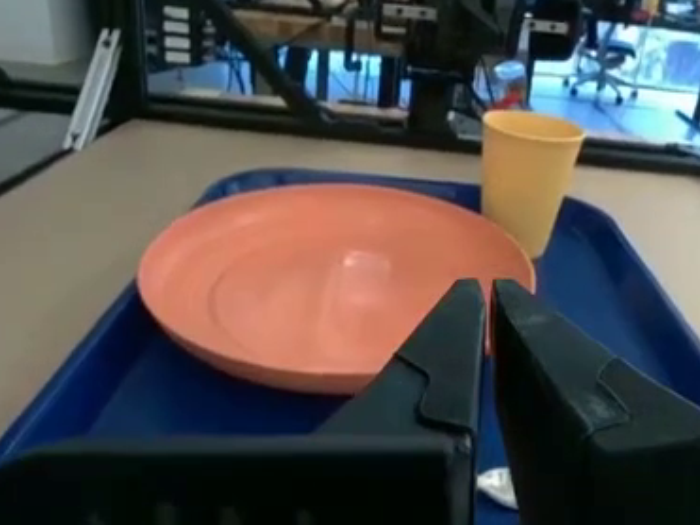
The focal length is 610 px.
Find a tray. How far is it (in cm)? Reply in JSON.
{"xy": [117, 391], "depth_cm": 32.7}
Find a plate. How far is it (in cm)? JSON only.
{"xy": [295, 278], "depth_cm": 44.2}
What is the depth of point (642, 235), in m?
0.612
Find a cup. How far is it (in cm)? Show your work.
Location: (529, 138)
Endpoints: (484, 170), (564, 193)
Span in the image = √((564 − 484)² + (193 − 170)²) = 83 px
Physical span ≈ 6.7 cm
Distance = focal length × physical span / span in the image = 610 × 6.7 / 83 = 49.2 cm
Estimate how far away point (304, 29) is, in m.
1.937
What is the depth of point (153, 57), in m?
0.765
